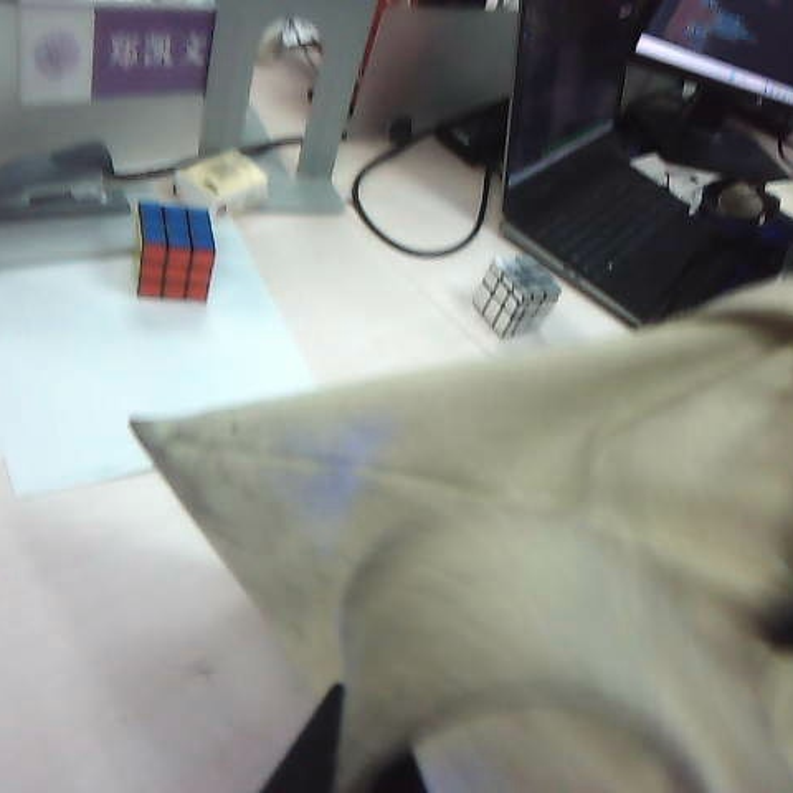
Query: How broad is the puzzle cube at pixel (519, 293)? Use a full sentence.
Result: The puzzle cube at pixel (519, 293) is roughly 81 millimeters across.
Query: What is the direct line distance between the grey bracket at pixel (313, 177) and the puzzle cube at pixel (519, 293)? Use a full sentence.
Result: The grey bracket at pixel (313, 177) and the puzzle cube at pixel (519, 293) are 283 millimeters apart.
